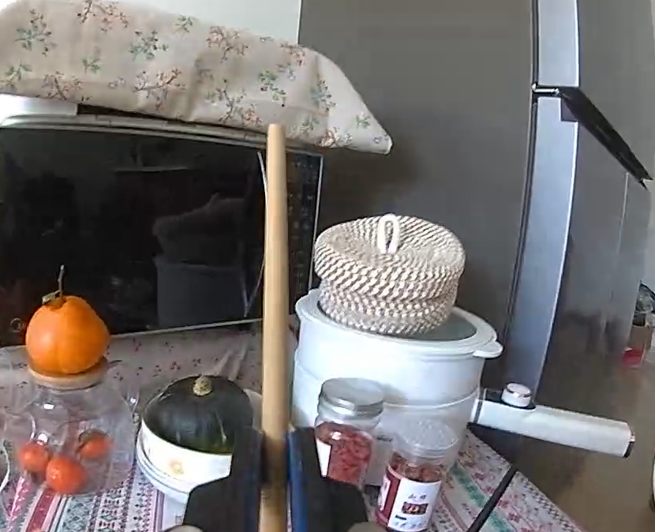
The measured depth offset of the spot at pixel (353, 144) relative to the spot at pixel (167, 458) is 274 millimeters.
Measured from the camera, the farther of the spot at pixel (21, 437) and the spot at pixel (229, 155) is the spot at pixel (229, 155).
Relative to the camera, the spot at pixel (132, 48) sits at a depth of 463 millimeters.
